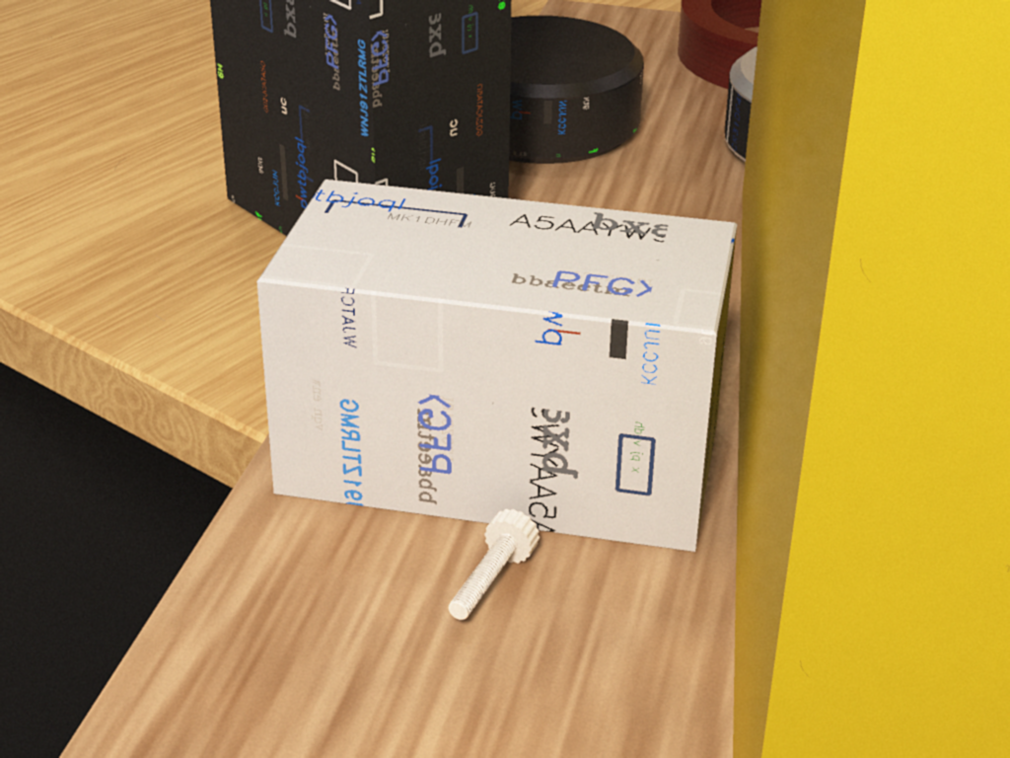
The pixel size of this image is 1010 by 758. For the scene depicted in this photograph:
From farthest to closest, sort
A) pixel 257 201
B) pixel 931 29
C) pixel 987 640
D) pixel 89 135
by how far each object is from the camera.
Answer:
1. pixel 89 135
2. pixel 257 201
3. pixel 987 640
4. pixel 931 29

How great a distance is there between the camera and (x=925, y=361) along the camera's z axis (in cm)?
25.9

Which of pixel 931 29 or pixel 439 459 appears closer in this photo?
pixel 931 29

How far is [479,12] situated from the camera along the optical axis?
0.56 m

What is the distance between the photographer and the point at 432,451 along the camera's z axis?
47.2 centimetres

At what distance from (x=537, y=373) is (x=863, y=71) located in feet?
0.73

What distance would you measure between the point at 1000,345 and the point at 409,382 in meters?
0.23

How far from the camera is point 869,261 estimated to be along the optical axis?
251mm

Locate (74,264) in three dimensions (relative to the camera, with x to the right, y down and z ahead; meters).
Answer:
(-0.159, -0.042, 0.610)

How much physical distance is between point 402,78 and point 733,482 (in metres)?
0.18

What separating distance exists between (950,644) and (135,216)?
430mm

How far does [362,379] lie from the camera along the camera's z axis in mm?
463

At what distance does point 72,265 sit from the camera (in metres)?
0.61

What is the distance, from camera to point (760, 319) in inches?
17.37

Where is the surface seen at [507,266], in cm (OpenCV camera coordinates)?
(0.1, -3.1, 45.9)

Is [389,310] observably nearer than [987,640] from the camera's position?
No

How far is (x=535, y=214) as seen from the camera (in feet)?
1.59
